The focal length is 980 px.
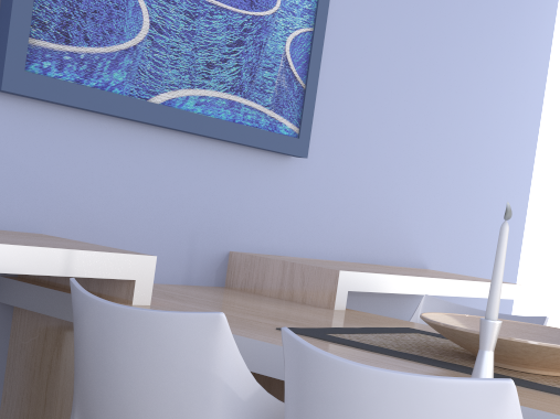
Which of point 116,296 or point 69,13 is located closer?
point 116,296

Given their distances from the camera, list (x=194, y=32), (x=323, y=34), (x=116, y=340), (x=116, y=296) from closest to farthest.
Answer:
(x=116, y=340)
(x=116, y=296)
(x=194, y=32)
(x=323, y=34)

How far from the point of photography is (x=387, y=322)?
281 cm

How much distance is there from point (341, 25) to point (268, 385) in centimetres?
136

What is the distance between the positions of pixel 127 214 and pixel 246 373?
3.95 ft

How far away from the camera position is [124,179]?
9.50 feet

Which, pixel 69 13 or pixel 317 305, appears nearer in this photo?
pixel 69 13

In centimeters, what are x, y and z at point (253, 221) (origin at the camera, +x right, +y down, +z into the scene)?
(-9, 4, 336)

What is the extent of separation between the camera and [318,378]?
156 centimetres

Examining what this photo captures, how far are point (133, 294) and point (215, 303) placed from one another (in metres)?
0.36

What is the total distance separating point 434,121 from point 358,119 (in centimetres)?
56

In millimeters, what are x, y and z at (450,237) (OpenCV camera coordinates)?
(766, 127, 4393)

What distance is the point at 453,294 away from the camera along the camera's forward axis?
354 cm

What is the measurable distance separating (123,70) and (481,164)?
7.38 feet

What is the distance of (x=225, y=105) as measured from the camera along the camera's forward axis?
3.10 m

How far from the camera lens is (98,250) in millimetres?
2285

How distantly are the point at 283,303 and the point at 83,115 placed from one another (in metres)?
0.81

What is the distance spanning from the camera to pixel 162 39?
113 inches

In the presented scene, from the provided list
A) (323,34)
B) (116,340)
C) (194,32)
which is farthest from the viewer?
(323,34)

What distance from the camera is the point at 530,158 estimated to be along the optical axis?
4924 mm

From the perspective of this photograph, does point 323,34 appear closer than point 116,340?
No

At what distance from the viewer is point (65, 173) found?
8.97ft

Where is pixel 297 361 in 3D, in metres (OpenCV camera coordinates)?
(0.03, 0.25, 1.61)
